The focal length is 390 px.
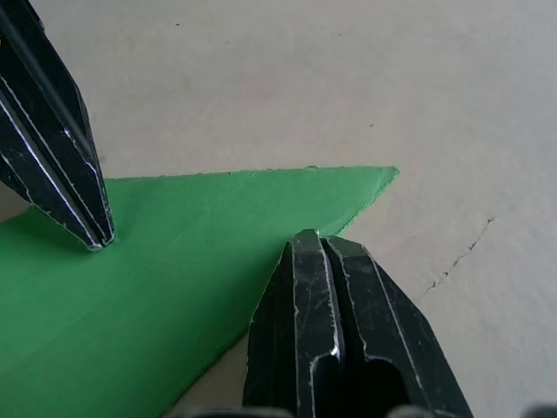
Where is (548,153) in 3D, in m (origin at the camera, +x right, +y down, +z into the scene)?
(0.084, -0.017, 0.117)

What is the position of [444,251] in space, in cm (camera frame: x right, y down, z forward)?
(4.4, 1.1, 10.2)

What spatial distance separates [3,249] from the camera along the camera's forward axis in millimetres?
110

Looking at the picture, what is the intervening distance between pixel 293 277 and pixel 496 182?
0.255 feet

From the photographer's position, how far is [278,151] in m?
0.125

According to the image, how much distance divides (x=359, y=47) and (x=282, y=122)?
0.050 meters

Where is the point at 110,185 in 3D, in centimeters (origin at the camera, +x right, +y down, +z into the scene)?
(-5.2, -0.7, 12.4)

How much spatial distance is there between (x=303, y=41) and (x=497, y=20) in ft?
0.270

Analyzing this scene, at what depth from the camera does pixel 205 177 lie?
12.1 centimetres

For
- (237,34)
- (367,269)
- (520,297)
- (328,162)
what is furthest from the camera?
(237,34)

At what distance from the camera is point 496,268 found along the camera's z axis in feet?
0.323

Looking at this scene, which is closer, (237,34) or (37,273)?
(37,273)

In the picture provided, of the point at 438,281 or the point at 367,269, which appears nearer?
the point at 367,269

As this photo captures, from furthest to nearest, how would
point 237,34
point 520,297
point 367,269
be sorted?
1. point 237,34
2. point 520,297
3. point 367,269

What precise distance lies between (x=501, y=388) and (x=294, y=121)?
94mm

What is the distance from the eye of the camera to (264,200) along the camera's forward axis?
0.113 metres

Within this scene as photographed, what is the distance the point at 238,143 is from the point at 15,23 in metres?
0.066

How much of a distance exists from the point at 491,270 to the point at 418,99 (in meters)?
0.065

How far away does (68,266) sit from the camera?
0.105 m

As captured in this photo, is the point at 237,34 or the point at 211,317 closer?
the point at 211,317

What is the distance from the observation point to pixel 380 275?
73 millimetres

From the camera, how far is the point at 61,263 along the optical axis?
10.6 cm

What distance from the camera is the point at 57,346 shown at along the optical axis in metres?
0.093
